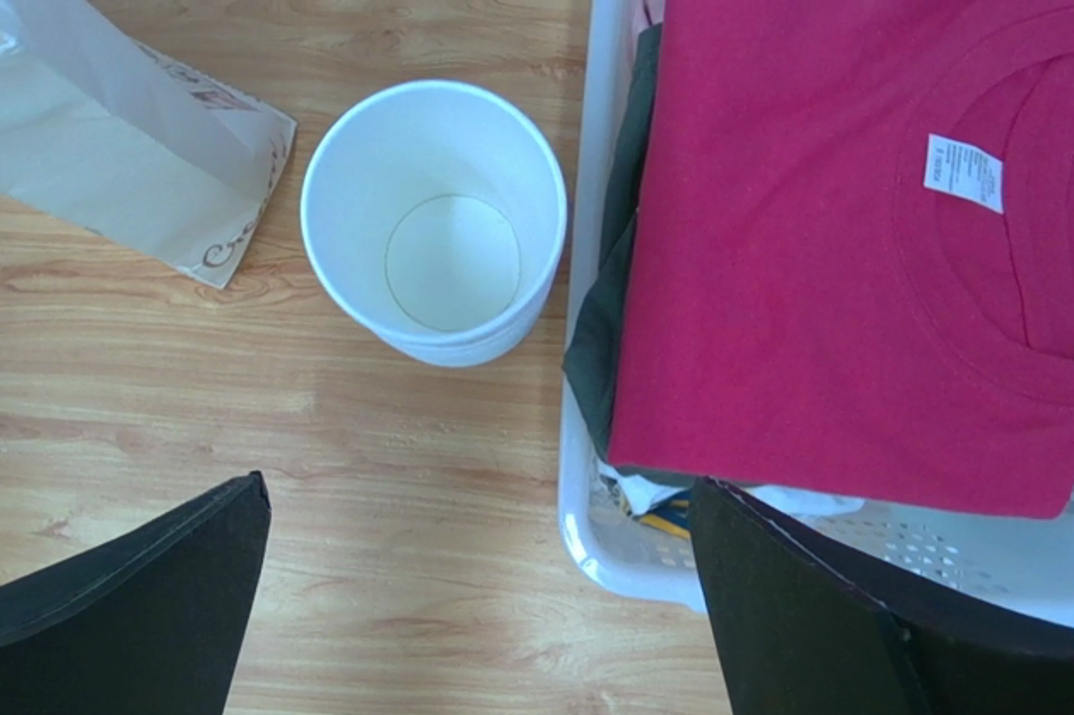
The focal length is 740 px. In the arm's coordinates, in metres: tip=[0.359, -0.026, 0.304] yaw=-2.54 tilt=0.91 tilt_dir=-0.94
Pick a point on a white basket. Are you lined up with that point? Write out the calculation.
White basket: at (1066, 567)
Spot straight below the gripper: (505, 446)
Offset right in the image ≈ 0.259 m
Offset up in the image ≈ -0.054 m
Image right, in the arm's axes = (cos(yaw), sin(yaw)) = (cos(-2.54), sin(-2.54)) = (-0.824, -0.566)
Image up, in the arm's axes = (-sin(yaw), cos(yaw)) = (0.566, -0.824)
Move = offset right × image right + offset up × image up = 0.259 × (-0.824, -0.566) + (-0.054) × (0.566, -0.824) = (-0.244, -0.102) m
New position = tip + move = (0.359, -0.026) + (-0.244, -0.102) = (0.115, -0.128) m
Distance to move = √((-0.244)² + (-0.102)²) = 0.264 m
Lined up (within 0.02 m)? 0.264 ≥ 0.02, so no
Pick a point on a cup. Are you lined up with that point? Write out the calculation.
Cup: at (434, 205)
Spot straight below the gripper: (505, 446)
Offset right in the image ≈ -0.029 m
Offset up in the image ≈ 0.112 m
Image right, in the arm's axes = (cos(yaw), sin(yaw)) = (cos(-2.54), sin(-2.54)) = (-0.824, -0.566)
Image up, in the arm's axes = (-sin(yaw), cos(yaw)) = (0.566, -0.824)
Move = offset right × image right + offset up × image up = -0.029 × (-0.824, -0.566) + 0.112 × (0.566, -0.824) = (0.087, -0.076) m
New position = tip + move = (0.359, -0.026) + (0.087, -0.076) = (0.446, -0.102) m
Distance to move = √(0.087² + (-0.076)²) = 0.116 m
Lined up (within 0.02 m)? 0.116 ≥ 0.02, so no
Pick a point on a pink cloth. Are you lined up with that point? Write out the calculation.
Pink cloth: at (869, 323)
Spot straight below the gripper: (505, 446)
Offset right in the image ≈ 0.157 m
Offset up in the image ≈ 0.054 m
Image right, in the arm's axes = (cos(yaw), sin(yaw)) = (cos(-2.54), sin(-2.54)) = (-0.824, -0.566)
Image up, in the arm's axes = (-sin(yaw), cos(yaw)) = (0.566, -0.824)
Move = offset right × image right + offset up × image up = 0.157 × (-0.824, -0.566) + 0.054 × (0.566, -0.824) = (-0.099, -0.133) m
New position = tip + move = (0.359, -0.026) + (-0.099, -0.133) = (0.260, -0.159) m
Distance to move = √((-0.099)² + (-0.133)²) = 0.166 m
Lined up (within 0.02 m)? 0.166 ≥ 0.02, so no
